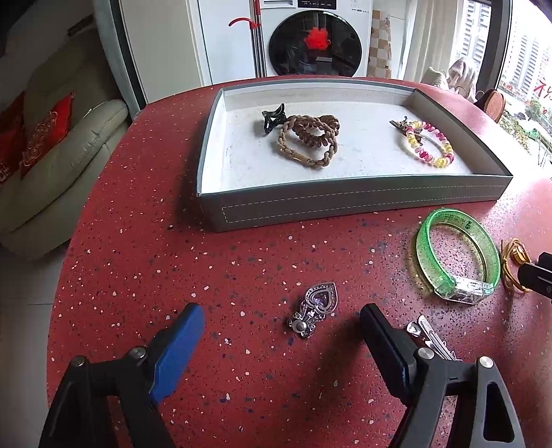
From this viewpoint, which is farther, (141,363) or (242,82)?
(242,82)

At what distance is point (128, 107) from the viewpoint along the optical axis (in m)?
0.794

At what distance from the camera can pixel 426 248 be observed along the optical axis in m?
0.123

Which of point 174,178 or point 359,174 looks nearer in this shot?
point 359,174

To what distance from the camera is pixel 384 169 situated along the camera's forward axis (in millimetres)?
185

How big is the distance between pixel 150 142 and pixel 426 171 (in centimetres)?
32.6

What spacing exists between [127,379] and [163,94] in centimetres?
103.9

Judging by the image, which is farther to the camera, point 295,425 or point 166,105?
point 166,105

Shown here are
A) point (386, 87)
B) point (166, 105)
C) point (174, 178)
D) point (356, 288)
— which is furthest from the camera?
point (166, 105)

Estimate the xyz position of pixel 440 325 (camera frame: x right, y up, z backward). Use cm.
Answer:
(10.0, -5.9, -10.4)

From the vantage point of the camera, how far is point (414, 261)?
13.2 centimetres

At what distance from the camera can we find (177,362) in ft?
0.244

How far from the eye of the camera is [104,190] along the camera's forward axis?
21.2 centimetres

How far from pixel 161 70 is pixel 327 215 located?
95.9 cm

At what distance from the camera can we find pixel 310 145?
0.204 metres

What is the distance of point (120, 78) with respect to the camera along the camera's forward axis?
0.669 metres

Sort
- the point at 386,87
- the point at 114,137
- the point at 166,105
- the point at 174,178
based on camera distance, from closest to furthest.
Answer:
the point at 174,178 → the point at 386,87 → the point at 166,105 → the point at 114,137

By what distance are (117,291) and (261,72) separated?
3.443ft

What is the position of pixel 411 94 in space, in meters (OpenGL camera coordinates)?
(0.205, 0.207, -0.272)

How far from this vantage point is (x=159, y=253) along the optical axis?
15.2 cm

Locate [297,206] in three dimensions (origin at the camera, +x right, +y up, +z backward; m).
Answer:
(0.013, 0.011, -0.143)

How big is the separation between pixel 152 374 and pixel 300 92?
0.322 metres

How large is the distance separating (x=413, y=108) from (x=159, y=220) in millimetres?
373
